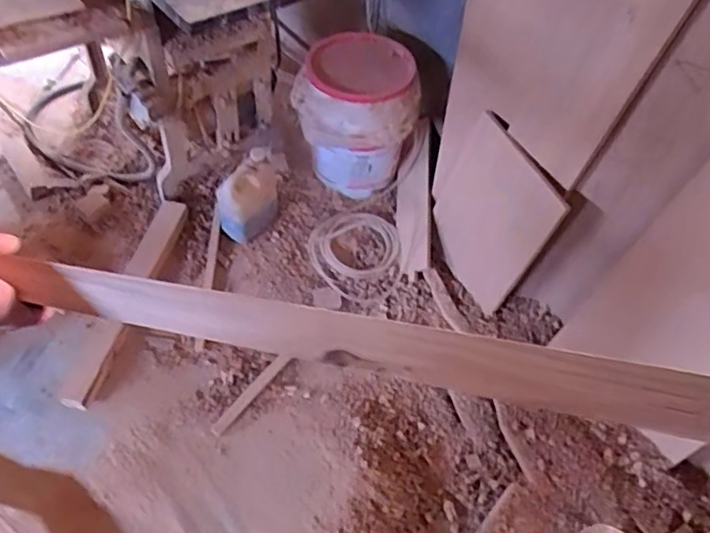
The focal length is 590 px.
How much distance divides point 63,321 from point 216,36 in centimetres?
80.6

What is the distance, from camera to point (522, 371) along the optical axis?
378 millimetres

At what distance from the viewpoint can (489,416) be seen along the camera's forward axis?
1.406 metres

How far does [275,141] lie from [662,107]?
1132 millimetres

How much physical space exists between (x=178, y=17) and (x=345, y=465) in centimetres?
100.8

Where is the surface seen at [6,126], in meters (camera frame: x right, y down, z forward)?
(-1.151, -0.462, 1.940)

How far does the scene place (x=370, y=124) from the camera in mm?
1638

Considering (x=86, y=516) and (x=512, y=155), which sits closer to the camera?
(x=86, y=516)

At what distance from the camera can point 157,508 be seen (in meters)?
1.310

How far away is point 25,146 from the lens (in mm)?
1874

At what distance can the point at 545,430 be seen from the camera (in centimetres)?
133.9

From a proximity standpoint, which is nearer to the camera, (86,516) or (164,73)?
(86,516)

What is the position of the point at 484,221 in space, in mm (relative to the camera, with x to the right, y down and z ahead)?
(355, -123, 1628)

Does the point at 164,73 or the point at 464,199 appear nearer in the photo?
the point at 164,73

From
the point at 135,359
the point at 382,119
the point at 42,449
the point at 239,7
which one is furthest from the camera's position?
the point at 382,119

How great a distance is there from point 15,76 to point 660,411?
2350 mm

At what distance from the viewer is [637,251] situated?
134.5cm

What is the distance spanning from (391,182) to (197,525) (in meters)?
1.130

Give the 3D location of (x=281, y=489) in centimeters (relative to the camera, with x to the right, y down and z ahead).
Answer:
(-16.8, 50.8, 134.3)

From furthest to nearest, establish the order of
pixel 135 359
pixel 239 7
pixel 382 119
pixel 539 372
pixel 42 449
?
pixel 382 119 → pixel 135 359 → pixel 42 449 → pixel 239 7 → pixel 539 372

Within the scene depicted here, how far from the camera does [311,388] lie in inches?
57.50

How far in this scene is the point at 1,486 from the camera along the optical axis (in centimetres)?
125.6

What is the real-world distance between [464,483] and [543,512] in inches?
7.29
